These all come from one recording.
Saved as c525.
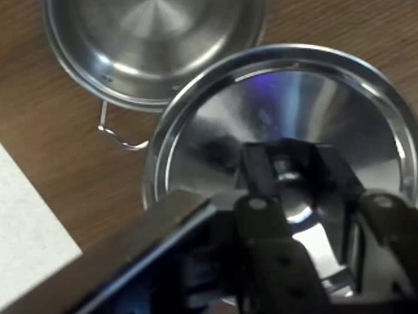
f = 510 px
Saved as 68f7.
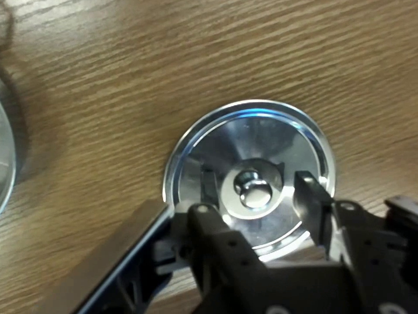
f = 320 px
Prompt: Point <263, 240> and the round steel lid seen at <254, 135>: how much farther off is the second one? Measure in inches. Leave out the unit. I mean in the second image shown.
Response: 3.0

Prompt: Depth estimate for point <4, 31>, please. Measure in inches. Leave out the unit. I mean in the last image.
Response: 5.9

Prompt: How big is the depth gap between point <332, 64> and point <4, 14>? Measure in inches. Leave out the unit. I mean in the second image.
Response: 1.0

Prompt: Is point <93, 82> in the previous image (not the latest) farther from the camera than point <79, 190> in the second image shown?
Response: yes

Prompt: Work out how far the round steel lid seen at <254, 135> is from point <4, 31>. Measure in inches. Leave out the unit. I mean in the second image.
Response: 5.2

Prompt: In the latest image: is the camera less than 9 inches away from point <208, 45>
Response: yes

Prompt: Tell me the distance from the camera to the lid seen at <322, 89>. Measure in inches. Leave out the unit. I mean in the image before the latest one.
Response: 6.9

